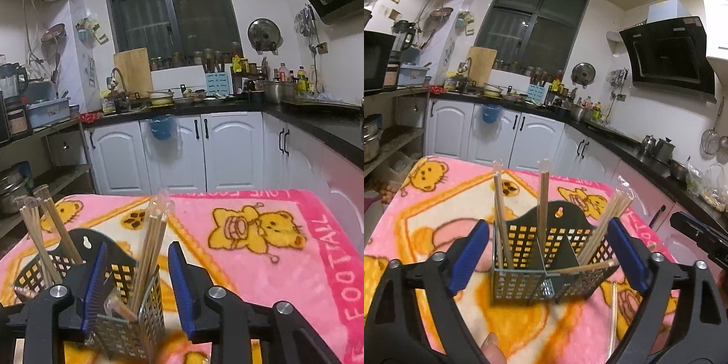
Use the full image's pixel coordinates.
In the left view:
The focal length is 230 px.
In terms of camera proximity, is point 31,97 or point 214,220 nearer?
point 214,220

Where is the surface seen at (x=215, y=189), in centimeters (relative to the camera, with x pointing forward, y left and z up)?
(166.1, -24.2, -5.1)

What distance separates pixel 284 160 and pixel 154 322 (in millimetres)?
1045

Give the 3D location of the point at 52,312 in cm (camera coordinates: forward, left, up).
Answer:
(5.9, 4.1, -4.4)

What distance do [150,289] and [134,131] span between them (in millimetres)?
1433

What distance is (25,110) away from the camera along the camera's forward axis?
3.215ft

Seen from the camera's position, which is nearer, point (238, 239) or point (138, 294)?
point (138, 294)

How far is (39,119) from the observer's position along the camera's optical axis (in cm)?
116.6

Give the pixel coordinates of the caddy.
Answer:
[132,305]

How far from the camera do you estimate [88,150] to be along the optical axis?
1.605 metres

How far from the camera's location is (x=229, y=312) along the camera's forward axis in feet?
0.231

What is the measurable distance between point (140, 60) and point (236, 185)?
4.382 feet

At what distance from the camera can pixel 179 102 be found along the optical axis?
167.1cm

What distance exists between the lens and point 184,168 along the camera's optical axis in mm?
1612

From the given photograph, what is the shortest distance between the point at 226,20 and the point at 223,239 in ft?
6.632

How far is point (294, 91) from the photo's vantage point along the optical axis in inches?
52.46

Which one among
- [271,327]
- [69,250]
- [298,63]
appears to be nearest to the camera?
[271,327]

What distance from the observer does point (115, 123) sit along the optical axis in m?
1.526
